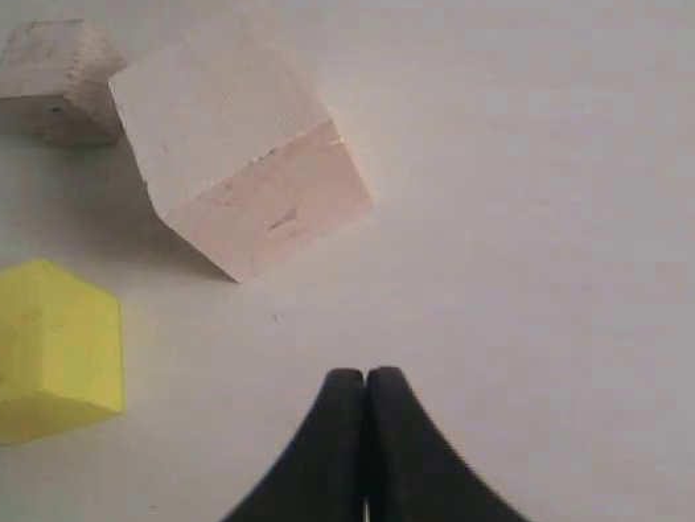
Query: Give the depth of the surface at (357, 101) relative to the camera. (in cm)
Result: 34.7 cm.
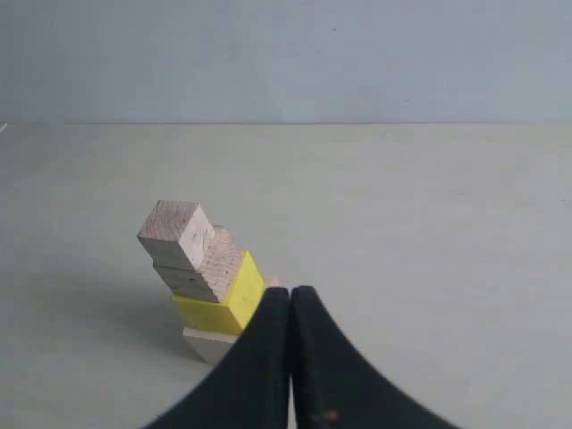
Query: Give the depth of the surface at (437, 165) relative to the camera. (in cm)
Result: 62.2 cm.
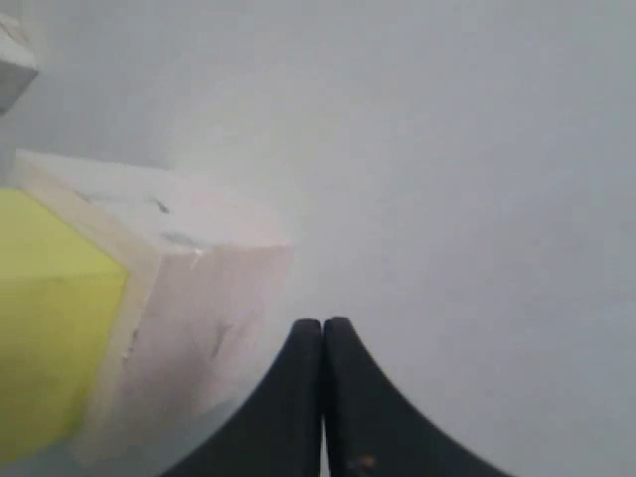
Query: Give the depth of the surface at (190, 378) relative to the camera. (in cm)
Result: 18.9 cm.
